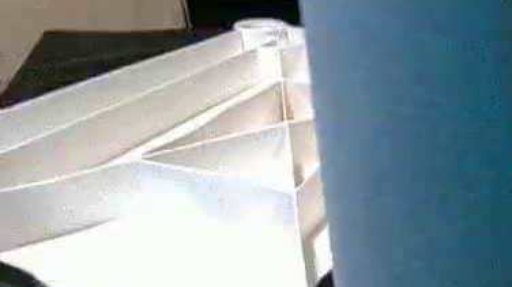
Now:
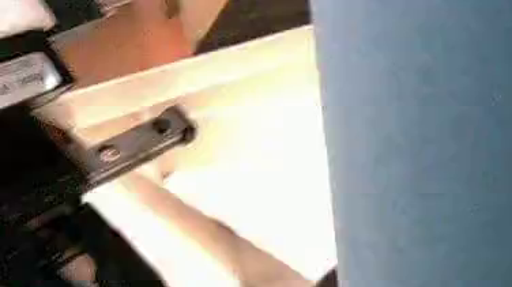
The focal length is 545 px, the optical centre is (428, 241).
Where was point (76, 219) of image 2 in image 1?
out of view
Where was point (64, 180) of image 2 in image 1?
out of view
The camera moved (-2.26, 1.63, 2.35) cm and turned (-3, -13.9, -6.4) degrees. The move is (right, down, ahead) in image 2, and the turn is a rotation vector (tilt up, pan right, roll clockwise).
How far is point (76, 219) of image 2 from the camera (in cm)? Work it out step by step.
Same point in image 1: out of view, so can't triangulate
Estimated depth ~ 19.4 cm
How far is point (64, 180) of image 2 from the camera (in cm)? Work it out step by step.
Same point in image 1: out of view, so can't triangulate
Estimated depth ~ 18.2 cm
